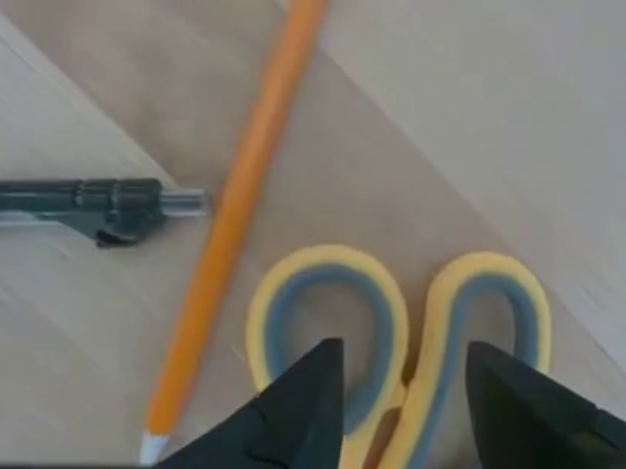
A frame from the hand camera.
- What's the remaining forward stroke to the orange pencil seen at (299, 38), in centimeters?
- Around 3.3 centimeters.
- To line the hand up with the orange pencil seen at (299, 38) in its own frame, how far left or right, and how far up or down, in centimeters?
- 2.4 centimeters to the left, then 6.7 centimeters up.
